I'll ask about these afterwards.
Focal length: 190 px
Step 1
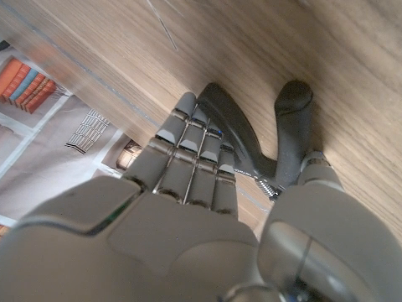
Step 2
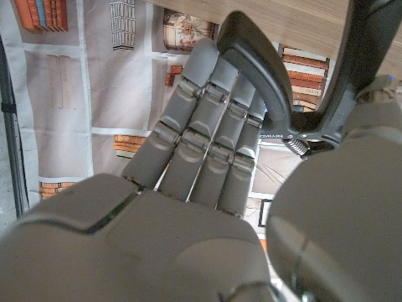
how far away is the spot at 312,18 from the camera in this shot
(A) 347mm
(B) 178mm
(A)
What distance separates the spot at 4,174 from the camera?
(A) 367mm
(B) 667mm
(B)
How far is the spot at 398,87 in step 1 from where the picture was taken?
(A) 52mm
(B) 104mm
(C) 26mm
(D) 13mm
(A)
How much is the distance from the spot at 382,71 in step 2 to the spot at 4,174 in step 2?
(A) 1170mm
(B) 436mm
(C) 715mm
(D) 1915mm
(A)
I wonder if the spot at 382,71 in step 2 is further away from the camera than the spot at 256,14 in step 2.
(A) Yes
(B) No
(A)
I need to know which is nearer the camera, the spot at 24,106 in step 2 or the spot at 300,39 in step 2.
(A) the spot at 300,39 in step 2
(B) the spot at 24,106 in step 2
(A)
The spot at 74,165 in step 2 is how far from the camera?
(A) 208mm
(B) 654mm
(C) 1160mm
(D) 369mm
(B)
